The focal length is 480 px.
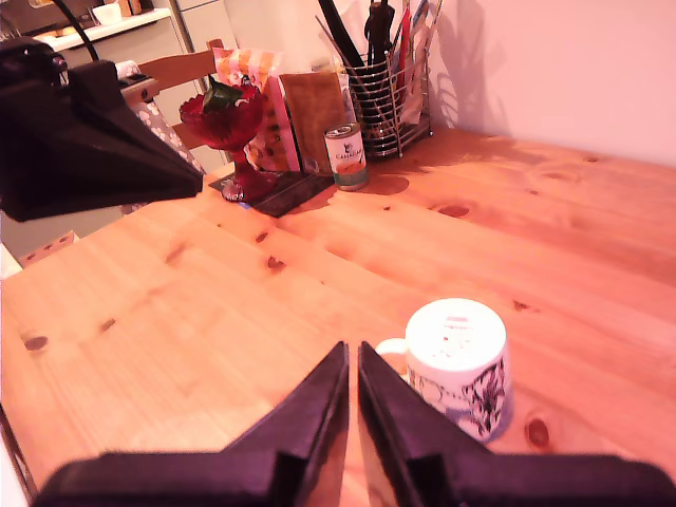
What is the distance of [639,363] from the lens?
1.318 feet

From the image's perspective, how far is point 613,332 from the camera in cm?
43.2

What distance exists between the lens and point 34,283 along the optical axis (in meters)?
0.68

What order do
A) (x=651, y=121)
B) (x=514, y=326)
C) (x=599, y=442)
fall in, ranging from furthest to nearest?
(x=651, y=121) → (x=514, y=326) → (x=599, y=442)

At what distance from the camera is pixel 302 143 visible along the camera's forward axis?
0.78m

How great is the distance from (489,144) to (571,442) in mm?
532

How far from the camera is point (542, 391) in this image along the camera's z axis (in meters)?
0.40

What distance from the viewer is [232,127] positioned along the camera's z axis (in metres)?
0.71

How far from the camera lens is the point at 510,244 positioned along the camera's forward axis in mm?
559

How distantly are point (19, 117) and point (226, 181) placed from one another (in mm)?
638

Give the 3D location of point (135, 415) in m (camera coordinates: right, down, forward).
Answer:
(-0.195, 0.152, 0.451)

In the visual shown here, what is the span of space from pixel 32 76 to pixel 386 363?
229 millimetres

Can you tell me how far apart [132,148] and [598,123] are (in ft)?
2.16

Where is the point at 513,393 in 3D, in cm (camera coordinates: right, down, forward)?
(14.0, 11.6, 40.0)

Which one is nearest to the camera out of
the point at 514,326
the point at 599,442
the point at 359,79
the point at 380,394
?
the point at 380,394

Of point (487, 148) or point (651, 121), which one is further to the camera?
point (487, 148)

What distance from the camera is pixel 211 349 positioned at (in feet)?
1.66

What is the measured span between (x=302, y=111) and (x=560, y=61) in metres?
0.38

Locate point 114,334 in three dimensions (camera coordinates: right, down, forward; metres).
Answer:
(-0.264, 0.093, 0.555)

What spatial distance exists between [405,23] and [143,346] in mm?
574

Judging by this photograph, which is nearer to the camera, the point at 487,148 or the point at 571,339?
the point at 571,339

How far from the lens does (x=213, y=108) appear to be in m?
0.69

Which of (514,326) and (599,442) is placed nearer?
(599,442)
